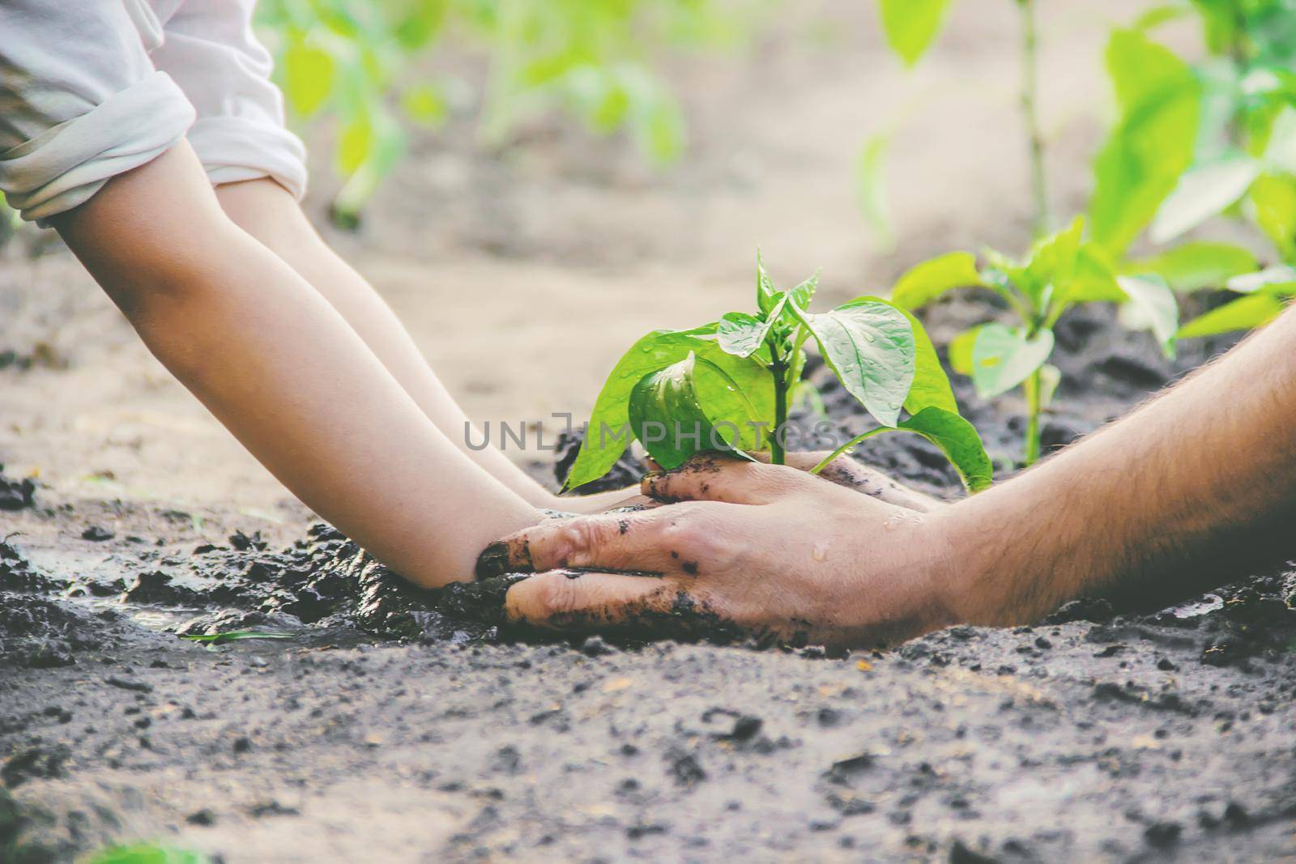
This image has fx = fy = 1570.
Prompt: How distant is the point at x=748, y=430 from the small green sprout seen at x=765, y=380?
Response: About 2.5 centimeters, straight-line.

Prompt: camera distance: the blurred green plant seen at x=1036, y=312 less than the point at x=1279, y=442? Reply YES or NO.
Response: NO

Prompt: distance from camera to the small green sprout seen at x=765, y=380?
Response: That's 66.4 centimeters.

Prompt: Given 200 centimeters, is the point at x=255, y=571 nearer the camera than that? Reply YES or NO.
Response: YES

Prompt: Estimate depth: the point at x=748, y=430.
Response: The camera is 67.6 centimeters from the point at x=748, y=430.

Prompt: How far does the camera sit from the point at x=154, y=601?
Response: It's roughly 68.8 centimeters from the lens.

